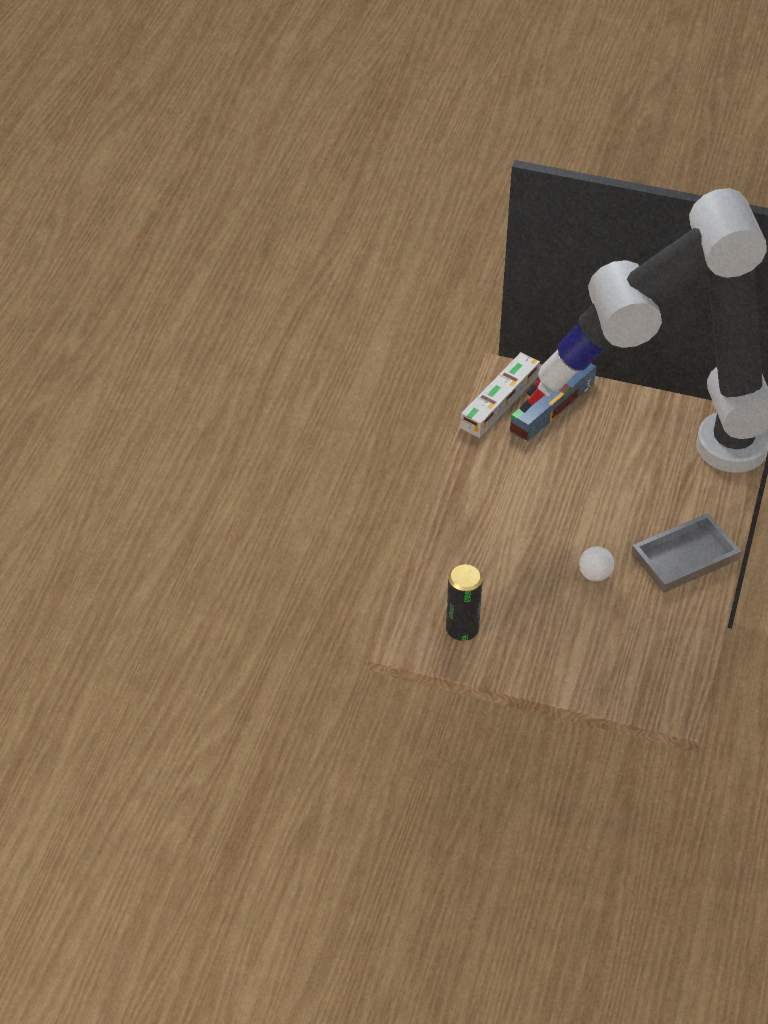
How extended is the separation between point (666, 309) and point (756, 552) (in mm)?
922

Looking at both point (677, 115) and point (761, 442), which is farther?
point (677, 115)

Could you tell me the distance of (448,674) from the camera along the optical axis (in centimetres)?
295.3

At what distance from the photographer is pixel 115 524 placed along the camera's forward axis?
13.893ft

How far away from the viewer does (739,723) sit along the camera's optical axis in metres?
3.884

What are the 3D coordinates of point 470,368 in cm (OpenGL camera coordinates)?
(20.9, 34.7, -457.5)

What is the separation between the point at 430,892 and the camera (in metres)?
3.617

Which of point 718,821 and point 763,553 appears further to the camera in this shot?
point 763,553

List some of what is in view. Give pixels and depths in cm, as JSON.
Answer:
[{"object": "can", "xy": [464, 602], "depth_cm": 291.9}]

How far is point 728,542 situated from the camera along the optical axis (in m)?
3.110

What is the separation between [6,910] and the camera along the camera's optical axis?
358.6 centimetres

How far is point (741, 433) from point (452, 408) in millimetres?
1381

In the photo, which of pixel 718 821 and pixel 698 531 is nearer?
pixel 698 531

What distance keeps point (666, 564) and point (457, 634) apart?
383mm

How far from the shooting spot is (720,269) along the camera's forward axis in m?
2.888

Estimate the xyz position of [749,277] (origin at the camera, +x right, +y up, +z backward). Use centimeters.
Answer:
(56.9, 36.5, -294.3)

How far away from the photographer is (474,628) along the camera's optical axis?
2.978m

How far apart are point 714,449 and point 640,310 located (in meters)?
0.408
